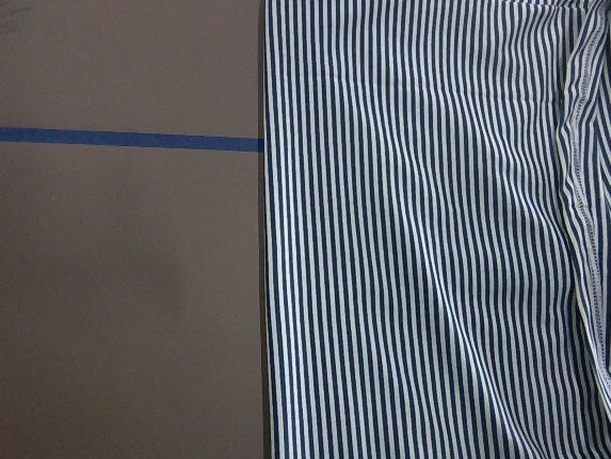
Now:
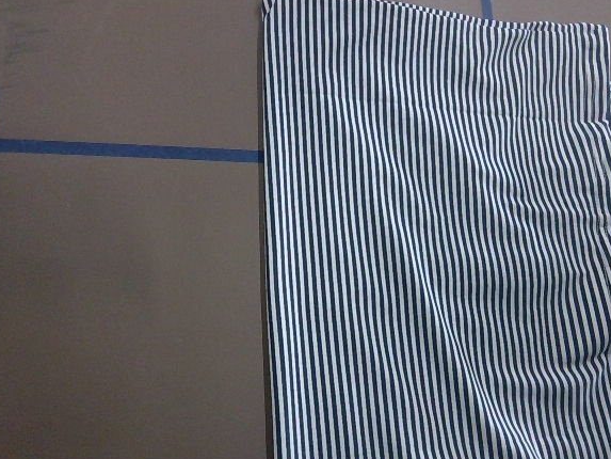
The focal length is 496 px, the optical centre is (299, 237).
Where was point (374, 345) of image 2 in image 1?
[382, 349]
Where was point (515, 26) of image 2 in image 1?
[541, 1]
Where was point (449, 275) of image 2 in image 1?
[464, 275]
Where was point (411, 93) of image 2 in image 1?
[425, 75]
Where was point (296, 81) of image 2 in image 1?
[300, 62]
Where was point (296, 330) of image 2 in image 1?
[298, 334]
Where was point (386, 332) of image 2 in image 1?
[395, 335]
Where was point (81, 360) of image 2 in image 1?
[68, 365]
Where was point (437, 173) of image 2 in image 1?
[453, 163]
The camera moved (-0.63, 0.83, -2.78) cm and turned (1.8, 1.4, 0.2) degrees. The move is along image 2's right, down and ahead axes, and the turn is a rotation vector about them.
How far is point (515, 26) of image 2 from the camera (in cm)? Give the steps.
Same point in image 1: (541, 1)
Lens distortion: small
Corrected for the turn = (541, 1) rotated by (-1.8, -1.4, -0.2) degrees = (522, 22)
Shift in x = 522 − 515 = 7 px, too small to triangulate
Depth ≈ 44.0 cm
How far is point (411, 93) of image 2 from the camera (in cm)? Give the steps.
Same point in image 1: (425, 75)
Lens distortion: small
Corrected for the turn = (425, 75) rotated by (-1.8, -1.4, -0.2) degrees = (410, 93)
Shift in x = 410 − 411 = -1 px, too small to triangulate
Depth ≈ 41.0 cm
